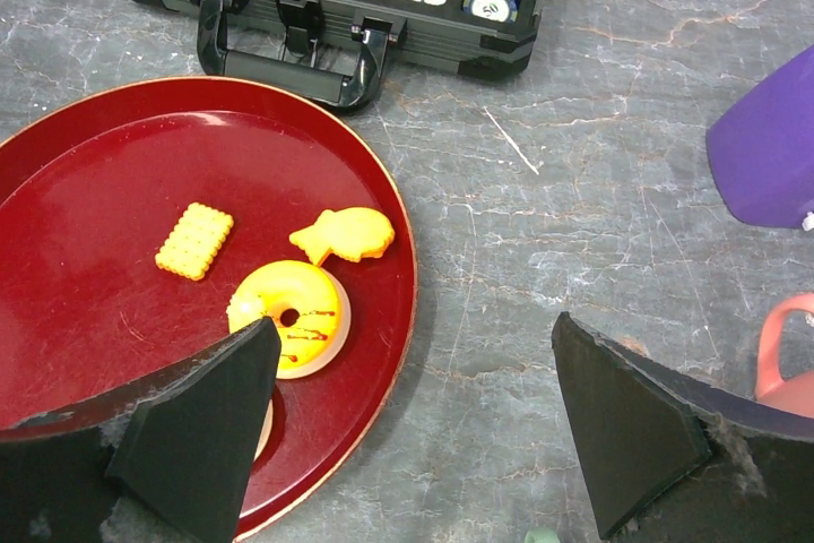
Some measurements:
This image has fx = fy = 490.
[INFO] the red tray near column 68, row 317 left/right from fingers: Left: 214 millimeters
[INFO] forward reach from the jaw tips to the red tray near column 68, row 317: 85 millimeters
